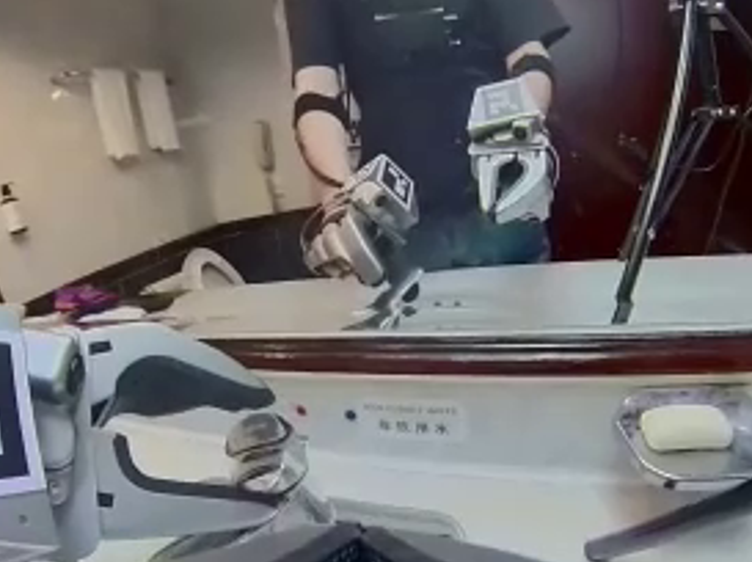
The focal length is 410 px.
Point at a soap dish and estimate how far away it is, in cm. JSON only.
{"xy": [695, 464], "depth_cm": 20.3}
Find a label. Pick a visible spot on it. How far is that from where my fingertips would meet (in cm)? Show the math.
Where the fingertips would meet: at (339, 507), depth ~ 10.7 cm
Label: at (411, 420), depth ~ 35.3 cm
Ahead = object depth - fingertip depth = 35.3 - 10.7 = 24.6 cm
Right of the fingertips ~ 4.7 cm
Down from the fingertips ~ 4.1 cm
Total distance = sqrt(ahead**2 + right**2 + down**2) = sqrt(24.6**2 + 4.7**2 + 4.1**2) = 25.4 cm
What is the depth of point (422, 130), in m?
0.80
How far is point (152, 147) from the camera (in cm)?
160.6
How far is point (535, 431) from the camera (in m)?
0.31
